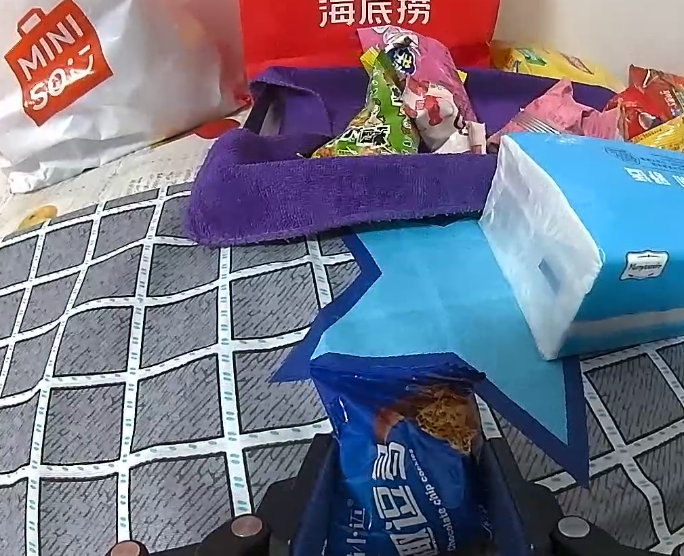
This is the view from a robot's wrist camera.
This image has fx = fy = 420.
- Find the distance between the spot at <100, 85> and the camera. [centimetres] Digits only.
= 27.1
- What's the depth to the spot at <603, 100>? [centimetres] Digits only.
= 32.8
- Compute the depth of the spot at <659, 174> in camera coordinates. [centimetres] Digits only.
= 13.2
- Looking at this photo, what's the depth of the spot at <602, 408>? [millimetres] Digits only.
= 121
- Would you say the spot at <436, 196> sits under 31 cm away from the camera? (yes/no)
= Yes
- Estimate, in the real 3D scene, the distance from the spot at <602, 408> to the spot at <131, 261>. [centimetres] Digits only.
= 21.7
